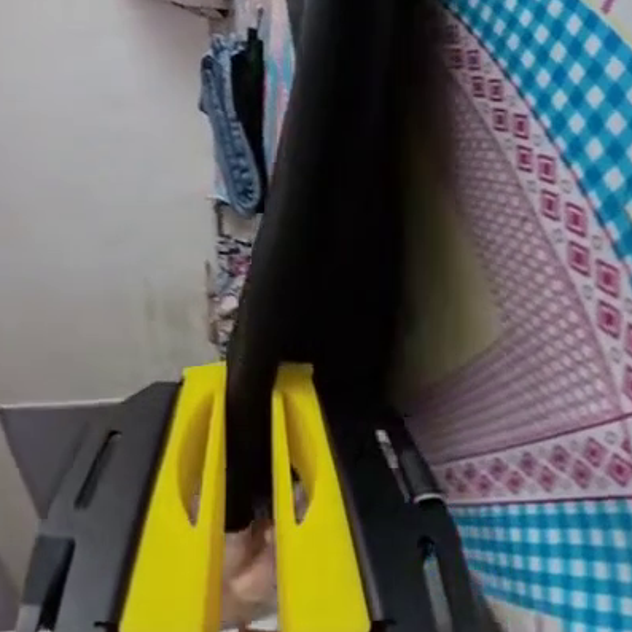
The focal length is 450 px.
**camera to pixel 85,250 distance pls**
approx. 211cm

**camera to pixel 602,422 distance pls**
approx. 12cm

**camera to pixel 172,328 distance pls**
approx. 237cm

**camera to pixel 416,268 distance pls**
approx. 23cm

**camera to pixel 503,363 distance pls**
approx. 17cm

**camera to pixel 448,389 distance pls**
approx. 22cm

